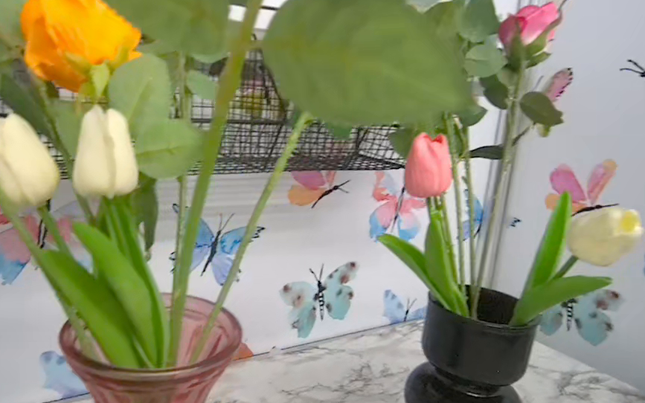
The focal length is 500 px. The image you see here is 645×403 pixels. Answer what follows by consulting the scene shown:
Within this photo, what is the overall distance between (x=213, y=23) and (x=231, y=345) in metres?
0.168

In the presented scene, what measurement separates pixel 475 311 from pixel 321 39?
1.330ft

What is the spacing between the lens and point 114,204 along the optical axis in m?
0.253

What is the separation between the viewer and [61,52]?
284 mm

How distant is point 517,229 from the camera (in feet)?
3.219

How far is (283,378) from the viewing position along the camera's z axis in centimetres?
63.3

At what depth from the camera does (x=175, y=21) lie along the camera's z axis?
0.143m

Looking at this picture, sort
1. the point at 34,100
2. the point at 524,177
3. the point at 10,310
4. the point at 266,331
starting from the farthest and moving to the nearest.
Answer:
the point at 524,177, the point at 266,331, the point at 10,310, the point at 34,100

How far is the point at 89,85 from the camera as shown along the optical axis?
11.07 inches

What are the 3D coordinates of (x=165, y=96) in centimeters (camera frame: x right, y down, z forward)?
(-10.2, -6.2, 31.2)

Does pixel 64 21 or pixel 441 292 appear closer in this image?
pixel 64 21

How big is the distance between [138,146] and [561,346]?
0.854 meters

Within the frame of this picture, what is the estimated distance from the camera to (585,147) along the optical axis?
2.919 ft

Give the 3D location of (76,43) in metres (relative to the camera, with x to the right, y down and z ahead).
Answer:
(-0.147, -0.088, 0.283)

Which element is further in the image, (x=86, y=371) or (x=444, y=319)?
(x=444, y=319)

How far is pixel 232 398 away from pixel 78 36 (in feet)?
1.409

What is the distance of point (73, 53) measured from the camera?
28.2 cm

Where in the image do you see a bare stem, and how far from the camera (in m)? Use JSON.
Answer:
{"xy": [205, 175], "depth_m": 0.208}
